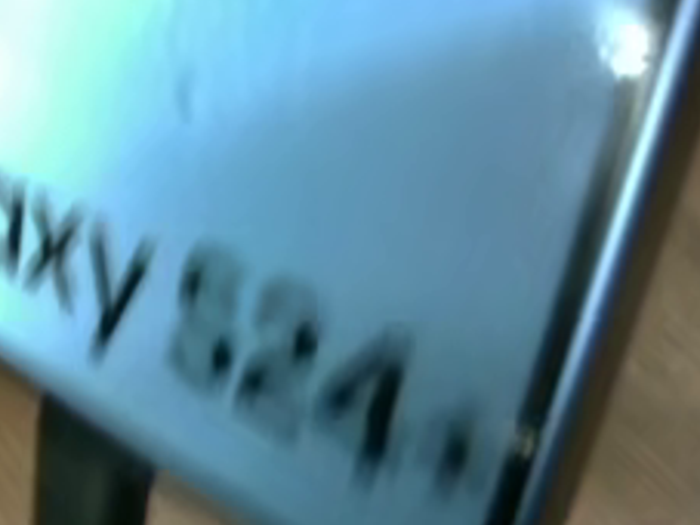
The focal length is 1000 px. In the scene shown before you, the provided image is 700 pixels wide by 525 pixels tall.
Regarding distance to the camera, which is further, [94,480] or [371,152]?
[94,480]

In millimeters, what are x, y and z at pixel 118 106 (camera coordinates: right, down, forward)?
(-17, -11, 70)

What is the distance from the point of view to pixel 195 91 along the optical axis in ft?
0.22

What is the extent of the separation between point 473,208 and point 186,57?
0.02 m

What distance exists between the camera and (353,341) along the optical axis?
6.3 cm

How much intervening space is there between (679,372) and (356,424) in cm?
24.9

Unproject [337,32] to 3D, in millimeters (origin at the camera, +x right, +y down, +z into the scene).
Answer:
(-1, -14, 61)

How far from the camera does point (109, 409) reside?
75 mm

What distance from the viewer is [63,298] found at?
76 millimetres

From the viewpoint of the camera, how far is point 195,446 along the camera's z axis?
0.07m

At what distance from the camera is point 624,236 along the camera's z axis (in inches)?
2.16

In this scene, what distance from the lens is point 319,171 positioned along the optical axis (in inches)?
2.45

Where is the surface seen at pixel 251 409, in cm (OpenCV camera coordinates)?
(-0.7, 1.0, 6.7)

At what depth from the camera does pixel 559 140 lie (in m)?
0.06

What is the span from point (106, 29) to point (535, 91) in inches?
1.24

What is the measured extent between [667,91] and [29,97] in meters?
0.05

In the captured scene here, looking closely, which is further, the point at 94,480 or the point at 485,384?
the point at 94,480

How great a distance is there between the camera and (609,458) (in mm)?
297
